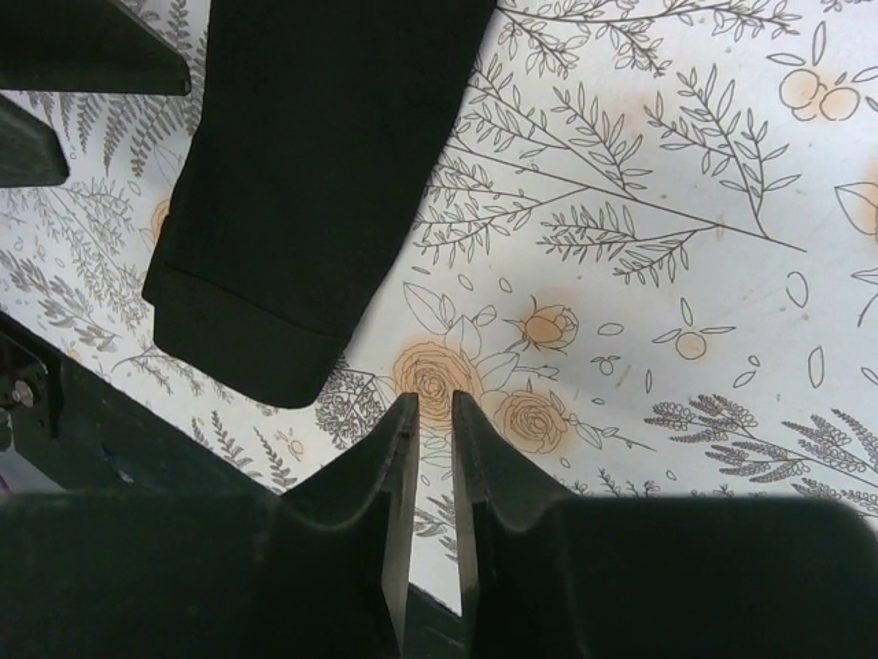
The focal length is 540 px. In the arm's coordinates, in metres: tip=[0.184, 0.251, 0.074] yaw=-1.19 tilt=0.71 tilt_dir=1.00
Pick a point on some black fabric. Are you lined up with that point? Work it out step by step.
Black fabric: at (334, 96)
Spot straight below the gripper: (509, 342)
Offset right in the image ≈ -0.058 m
Offset up in the image ≈ 0.085 m
Image right, in the arm's axes = (cos(yaw), sin(yaw)) = (cos(-1.19), sin(-1.19)) = (0.372, -0.928)
Image up, in the arm's axes = (-sin(yaw), cos(yaw)) = (0.928, 0.372)
Move = offset right × image right + offset up × image up = -0.058 × (0.372, -0.928) + 0.085 × (0.928, 0.372) = (0.057, 0.085) m
Goal = tip + move = (0.184, 0.251) + (0.057, 0.085) = (0.241, 0.336) m
Distance to move = √(0.057² + 0.085²) = 0.102 m
Lined up (within 0.02 m)? 0.102 ≥ 0.02, so no
